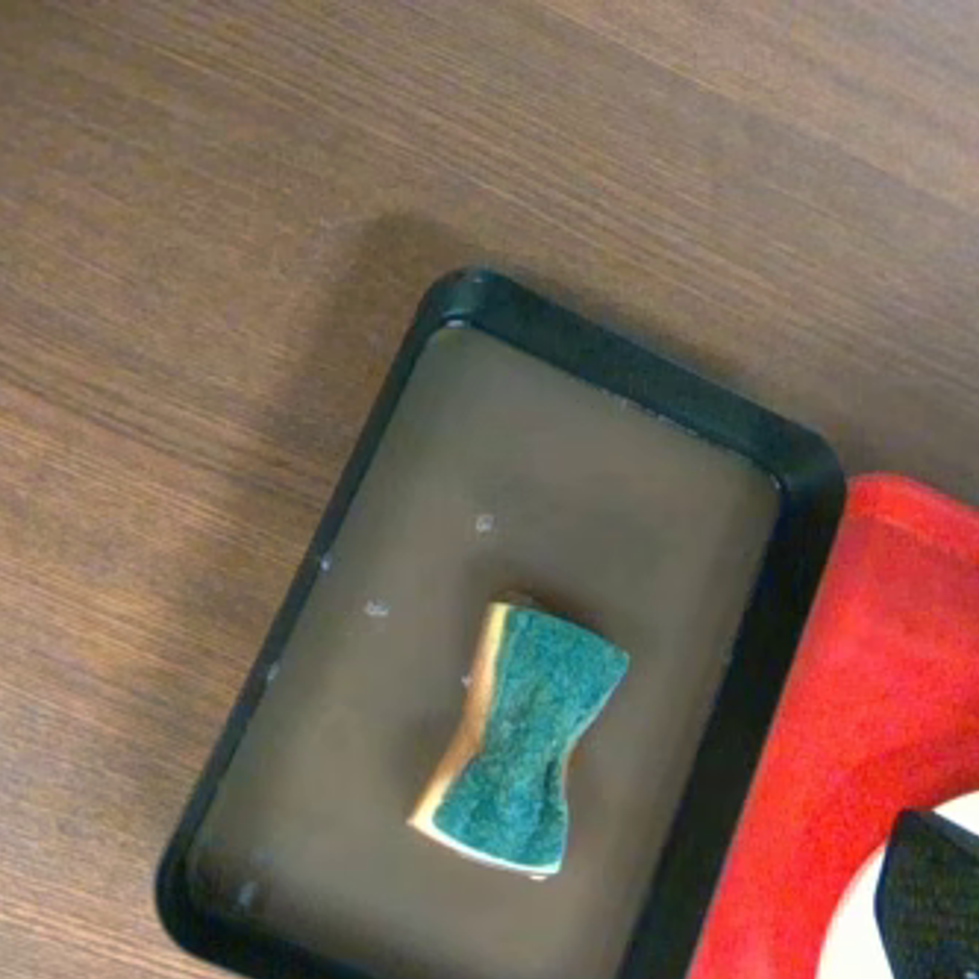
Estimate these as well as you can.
### If the gripper pulled the sponge sideways toward itself, which way would the sponge slide, left or right, from the camera's view?
A) left
B) right
A

### Seen from the wrist camera, if the gripper carried a box over to the sponge, which way would the gripper move, left or right?
A) right
B) left
A

